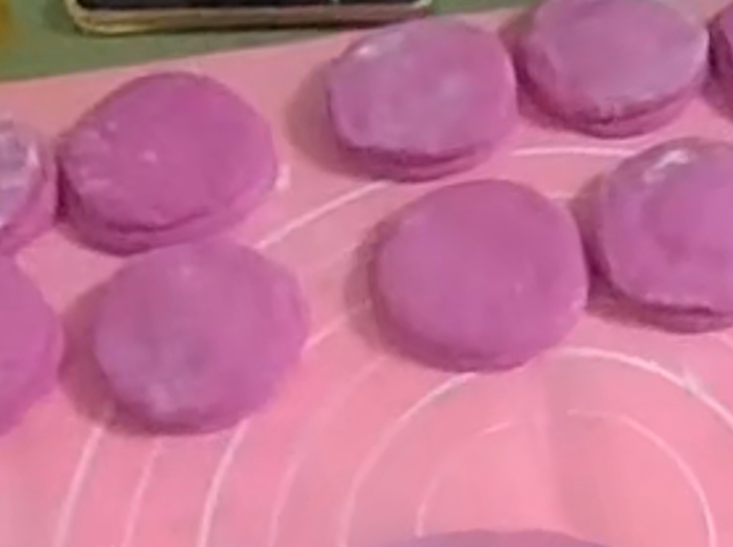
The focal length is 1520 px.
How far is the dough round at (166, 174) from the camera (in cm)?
60.8
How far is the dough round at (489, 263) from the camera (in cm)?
57.3
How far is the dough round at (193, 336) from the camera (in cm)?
56.2
